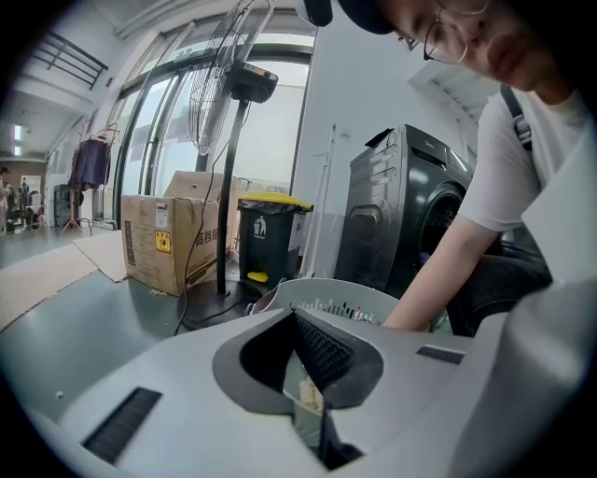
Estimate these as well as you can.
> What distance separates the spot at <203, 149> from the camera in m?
0.430 metres
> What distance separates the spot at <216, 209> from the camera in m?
0.814 metres
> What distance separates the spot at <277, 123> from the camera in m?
1.179 metres
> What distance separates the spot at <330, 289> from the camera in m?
0.366 metres
